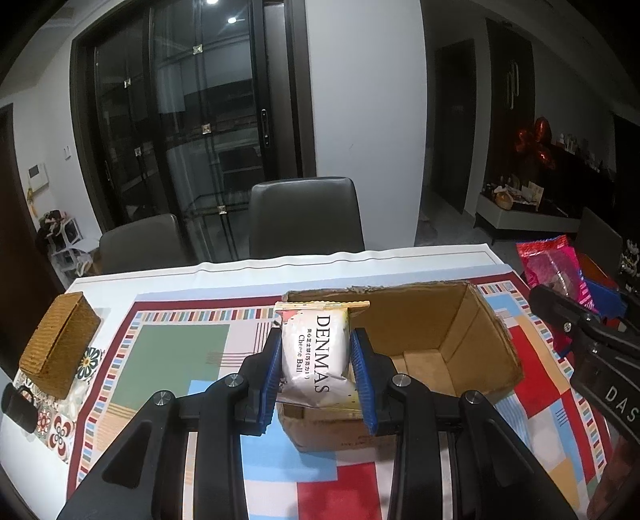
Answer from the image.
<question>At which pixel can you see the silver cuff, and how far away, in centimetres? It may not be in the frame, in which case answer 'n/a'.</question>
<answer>n/a</answer>
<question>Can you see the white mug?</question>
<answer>nope</answer>
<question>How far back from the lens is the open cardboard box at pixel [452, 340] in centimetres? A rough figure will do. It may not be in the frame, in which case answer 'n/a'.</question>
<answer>31</answer>
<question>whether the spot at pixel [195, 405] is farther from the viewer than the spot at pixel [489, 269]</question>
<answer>nope</answer>
